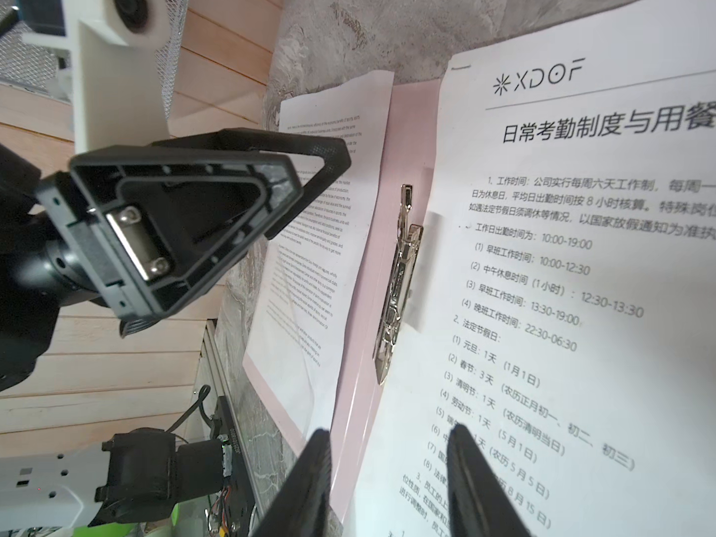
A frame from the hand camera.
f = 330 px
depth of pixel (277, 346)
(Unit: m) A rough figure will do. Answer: approximately 0.39 m
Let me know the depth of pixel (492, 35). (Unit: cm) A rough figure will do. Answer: approximately 19 cm
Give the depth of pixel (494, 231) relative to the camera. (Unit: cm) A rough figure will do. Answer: approximately 17 cm
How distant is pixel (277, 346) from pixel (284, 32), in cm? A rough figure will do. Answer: approximately 45 cm
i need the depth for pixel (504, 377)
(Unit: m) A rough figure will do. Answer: approximately 0.16 m
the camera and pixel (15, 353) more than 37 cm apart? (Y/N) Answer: N
